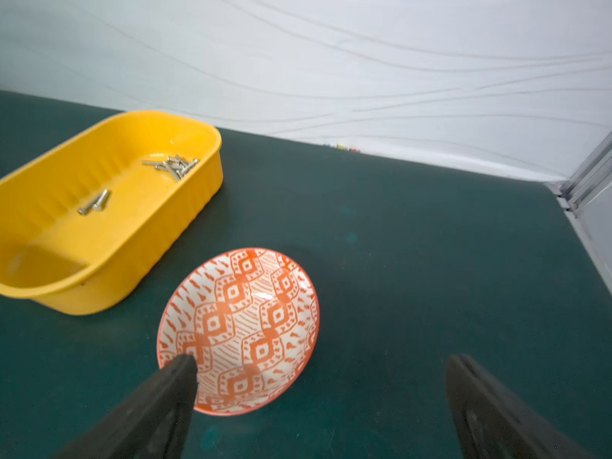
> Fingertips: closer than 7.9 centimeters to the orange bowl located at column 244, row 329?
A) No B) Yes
A
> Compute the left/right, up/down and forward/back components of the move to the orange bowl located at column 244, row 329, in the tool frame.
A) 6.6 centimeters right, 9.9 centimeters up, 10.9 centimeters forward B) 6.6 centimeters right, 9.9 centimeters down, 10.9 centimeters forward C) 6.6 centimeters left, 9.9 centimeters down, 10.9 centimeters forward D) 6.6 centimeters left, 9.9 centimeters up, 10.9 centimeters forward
C
